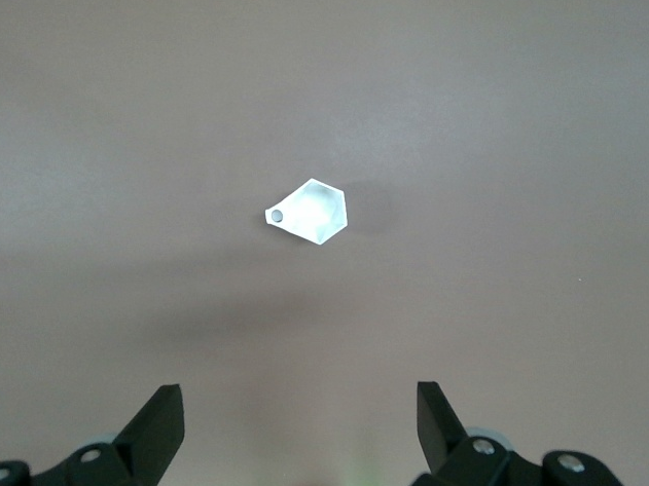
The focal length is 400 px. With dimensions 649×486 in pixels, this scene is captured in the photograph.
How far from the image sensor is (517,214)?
1.950 ft

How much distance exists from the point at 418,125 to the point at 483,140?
0.324ft

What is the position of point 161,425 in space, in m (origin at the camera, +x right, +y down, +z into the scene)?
(-0.054, 0.061, 0.131)

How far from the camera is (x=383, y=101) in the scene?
57.4 centimetres

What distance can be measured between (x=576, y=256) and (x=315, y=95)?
0.465 meters

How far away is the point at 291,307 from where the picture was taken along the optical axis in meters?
0.614

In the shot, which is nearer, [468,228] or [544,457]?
[544,457]

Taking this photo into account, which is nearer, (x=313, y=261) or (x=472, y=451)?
(x=472, y=451)

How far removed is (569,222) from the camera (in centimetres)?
59.6

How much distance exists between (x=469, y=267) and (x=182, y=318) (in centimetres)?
44.5

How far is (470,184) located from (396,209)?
115mm

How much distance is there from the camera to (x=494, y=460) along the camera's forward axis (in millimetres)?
97

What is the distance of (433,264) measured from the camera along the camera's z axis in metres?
0.604

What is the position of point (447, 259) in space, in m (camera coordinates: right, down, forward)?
(0.187, 0.025, 0.603)

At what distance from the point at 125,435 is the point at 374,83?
55.4 centimetres

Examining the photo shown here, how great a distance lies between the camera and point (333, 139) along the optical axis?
0.583m

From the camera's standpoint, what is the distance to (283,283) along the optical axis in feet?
2.003

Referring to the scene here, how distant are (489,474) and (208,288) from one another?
56.0 centimetres

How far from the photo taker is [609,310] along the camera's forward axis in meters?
0.615

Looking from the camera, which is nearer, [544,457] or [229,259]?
[544,457]

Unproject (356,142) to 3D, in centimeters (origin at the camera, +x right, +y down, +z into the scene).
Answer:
(4.7, -14.7, 58.2)
